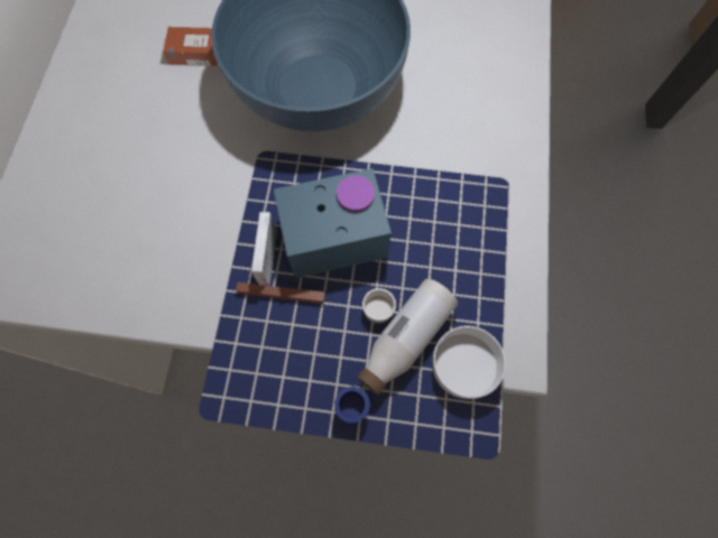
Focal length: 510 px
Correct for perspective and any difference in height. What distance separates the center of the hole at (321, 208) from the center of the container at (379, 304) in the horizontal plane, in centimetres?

11.7

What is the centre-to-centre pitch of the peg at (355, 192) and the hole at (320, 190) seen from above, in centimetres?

4.1

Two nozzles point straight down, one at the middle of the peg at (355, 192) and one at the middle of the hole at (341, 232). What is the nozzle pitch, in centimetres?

4.8

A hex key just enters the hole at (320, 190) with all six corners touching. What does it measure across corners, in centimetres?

1.3

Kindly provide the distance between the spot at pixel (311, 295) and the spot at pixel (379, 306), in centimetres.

8.2

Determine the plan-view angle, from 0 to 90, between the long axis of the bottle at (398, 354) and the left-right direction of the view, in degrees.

51

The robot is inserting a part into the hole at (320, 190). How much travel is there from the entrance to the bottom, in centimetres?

0.4

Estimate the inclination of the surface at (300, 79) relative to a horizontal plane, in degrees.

0

